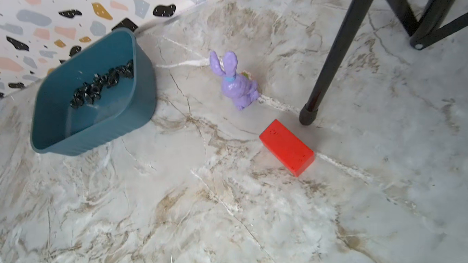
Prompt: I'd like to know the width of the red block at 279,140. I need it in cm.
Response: About 2.9 cm

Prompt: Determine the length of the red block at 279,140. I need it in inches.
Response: About 2.3 in

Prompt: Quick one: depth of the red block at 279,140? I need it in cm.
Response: About 25.7 cm

